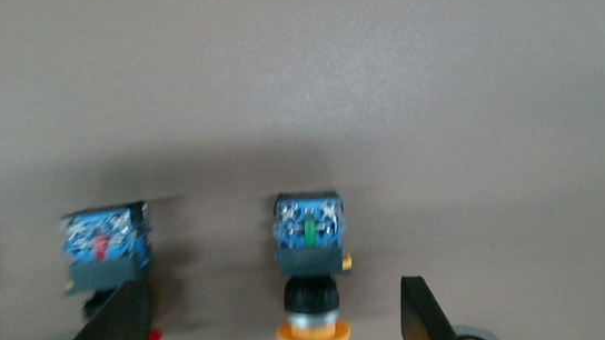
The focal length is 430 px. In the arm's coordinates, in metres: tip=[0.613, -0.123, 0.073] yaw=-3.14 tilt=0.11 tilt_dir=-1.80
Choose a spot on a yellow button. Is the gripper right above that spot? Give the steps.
Yellow button: at (311, 278)
Where the gripper would land: (278, 243)
Offset right in the picture ≈ 0.017 m
Offset up in the picture ≈ -0.019 m
Picture right, in the arm's axes = (cos(yaw), sin(yaw)) = (cos(-3.14), sin(-3.14)) = (-1.000, -0.002)
Picture up, in the arm's axes = (-sin(yaw), cos(yaw)) = (0.002, -1.000)
Move = offset right × picture right + offset up × picture up = 0.017 × (-1.000, -0.002) + (-0.019) × (0.002, -1.000) = (-0.017, 0.019) m
Target = tip + move = (0.613, -0.123) + (-0.017, 0.019) = (0.596, -0.104) m
Length of the move = √((-0.017)² + 0.019²) = 0.025 m
Lined up (within 0.02 m)? 0.025 ≥ 0.02, so no
